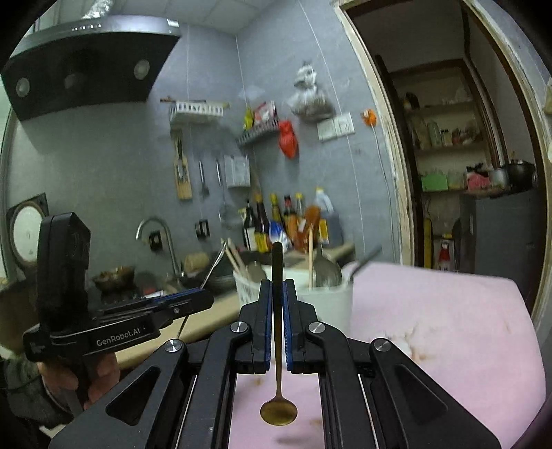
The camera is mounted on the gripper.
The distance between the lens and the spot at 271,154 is 43.2 in.
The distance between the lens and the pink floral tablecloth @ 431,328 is 9.3 in.
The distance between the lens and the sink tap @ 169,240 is 28.8 in.
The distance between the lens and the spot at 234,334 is 2.9 in.
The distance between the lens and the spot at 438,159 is 56.8 in.
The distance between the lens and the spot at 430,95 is 50.7 in.
